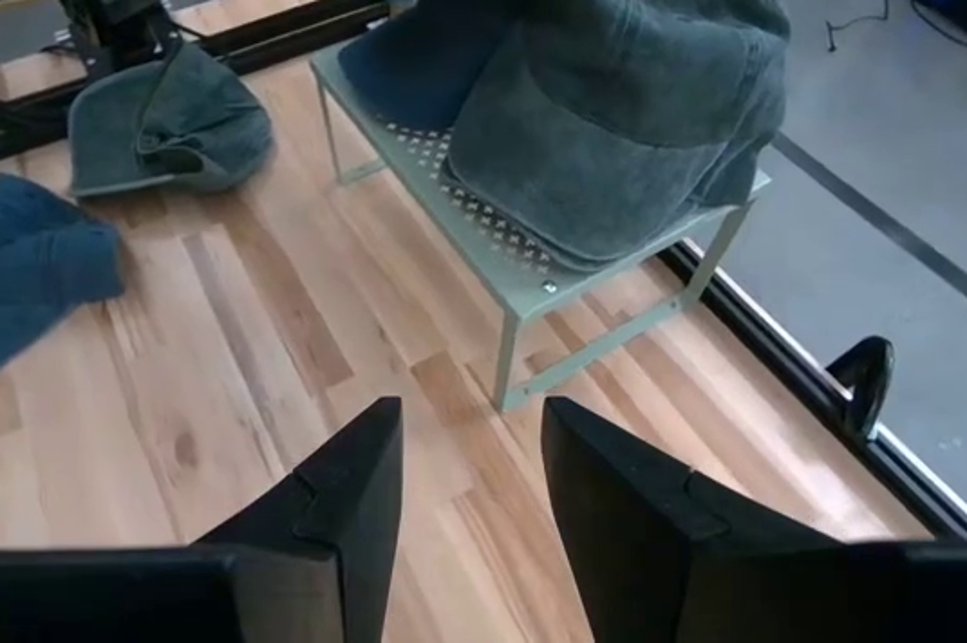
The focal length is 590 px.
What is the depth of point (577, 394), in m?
0.506
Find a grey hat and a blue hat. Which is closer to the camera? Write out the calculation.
Grey hat: at (620, 118), depth ≈ 34.7 cm
Blue hat: at (416, 62), depth ≈ 44.9 cm
Depths: 34.7 < 44.9
Closer to the camera: grey hat
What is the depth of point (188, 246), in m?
0.599
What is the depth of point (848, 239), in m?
1.667
